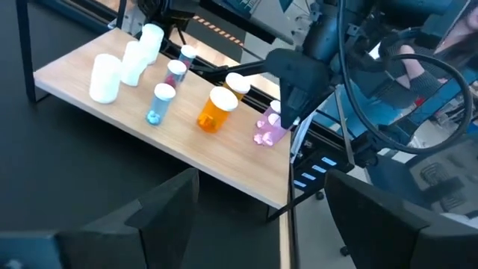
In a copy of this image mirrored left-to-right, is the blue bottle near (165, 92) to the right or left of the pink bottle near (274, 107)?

Right

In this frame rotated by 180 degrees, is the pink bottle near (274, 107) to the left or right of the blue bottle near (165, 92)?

Left

